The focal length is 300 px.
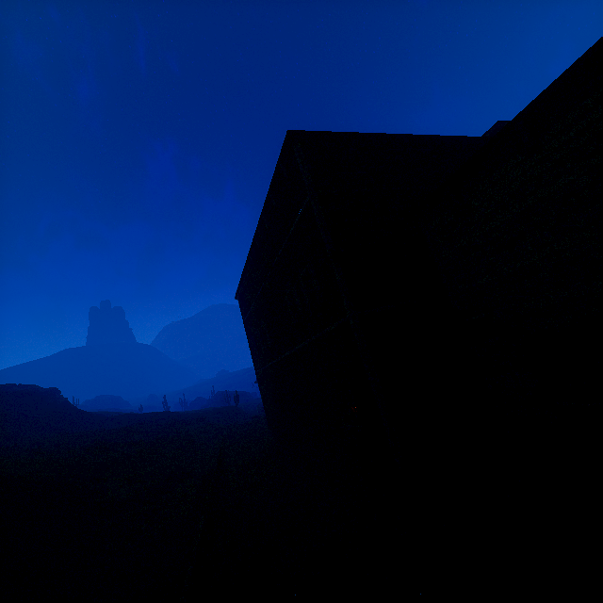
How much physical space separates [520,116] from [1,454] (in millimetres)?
35179

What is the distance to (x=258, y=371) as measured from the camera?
71.2 ft

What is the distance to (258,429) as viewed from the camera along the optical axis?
99.4 ft

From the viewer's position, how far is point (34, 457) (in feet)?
56.9

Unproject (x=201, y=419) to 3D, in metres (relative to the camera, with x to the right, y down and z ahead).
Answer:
(-12.97, 15.28, 38.97)

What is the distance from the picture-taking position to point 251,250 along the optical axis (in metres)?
16.5

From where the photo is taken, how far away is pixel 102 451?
770 inches

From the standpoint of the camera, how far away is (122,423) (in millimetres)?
39969

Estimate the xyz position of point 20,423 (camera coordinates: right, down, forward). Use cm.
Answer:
(-3099, 1344, 3322)

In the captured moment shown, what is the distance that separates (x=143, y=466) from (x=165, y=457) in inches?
115

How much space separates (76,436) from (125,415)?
14.5m

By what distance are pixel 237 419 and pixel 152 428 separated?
1242 centimetres

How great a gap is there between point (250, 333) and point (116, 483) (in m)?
11.2

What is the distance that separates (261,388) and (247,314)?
216 inches

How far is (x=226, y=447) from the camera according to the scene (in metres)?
24.7

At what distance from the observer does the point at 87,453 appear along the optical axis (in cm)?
1903

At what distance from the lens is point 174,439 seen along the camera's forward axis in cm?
2633

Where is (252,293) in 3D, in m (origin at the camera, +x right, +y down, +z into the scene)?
(-3.05, -0.50, 18.97)
